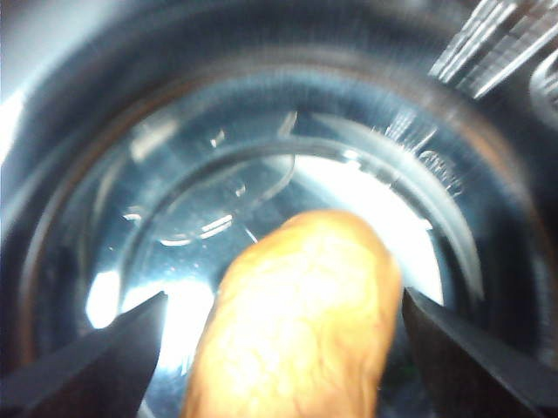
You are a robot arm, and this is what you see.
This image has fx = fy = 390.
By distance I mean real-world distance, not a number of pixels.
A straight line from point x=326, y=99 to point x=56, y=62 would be 8.6 centimetres long.
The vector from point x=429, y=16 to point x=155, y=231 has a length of 12.7 centimetres.
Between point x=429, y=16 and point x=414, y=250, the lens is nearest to point x=429, y=16.
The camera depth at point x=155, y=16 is 11.1 centimetres.
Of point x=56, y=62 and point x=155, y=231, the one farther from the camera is point x=155, y=231.
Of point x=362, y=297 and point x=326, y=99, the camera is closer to point x=362, y=297.
